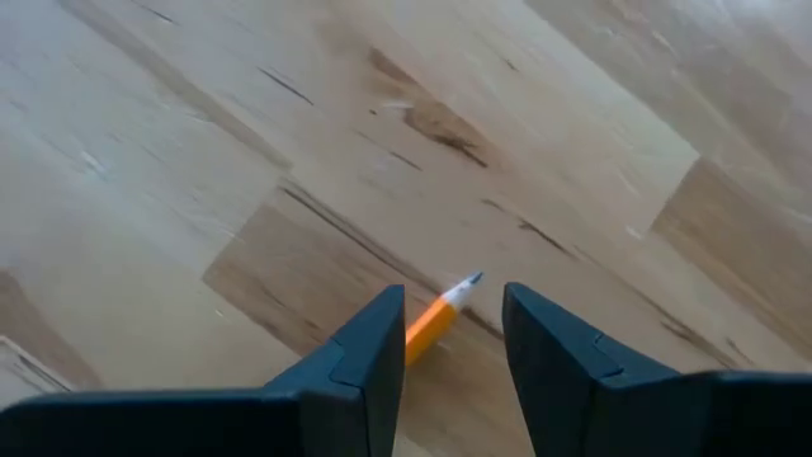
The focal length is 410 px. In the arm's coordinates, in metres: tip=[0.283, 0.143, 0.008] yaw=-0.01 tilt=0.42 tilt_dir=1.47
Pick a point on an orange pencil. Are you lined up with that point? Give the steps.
Orange pencil: pixel (438, 320)
Going straight down, the gripper lands at: (445, 294)
Offset right in the image ~ -0.002 m
Offset up in the image ~ -0.007 m
Image right, in the arm's axes = (cos(yaw), sin(yaw)) = (cos(-0.01), sin(-0.01)) = (1.000, -0.010)
Image up, in the arm's axes = (-sin(yaw), cos(yaw)) = (0.010, 1.000)
Move = offset right * image right + offset up * image up = -0.002 * (1.000, -0.010) + (-0.007) * (0.010, 1.000) = (-0.002, -0.007) m
Goal = tip + move = (0.283, 0.143) + (-0.002, -0.007) = (0.281, 0.136) m
Distance to move = sqrt((-0.002)**2 + (-0.007)**2) = 0.007 m
Lined up (within 0.02 m)? 0.007 < 0.02, so yes
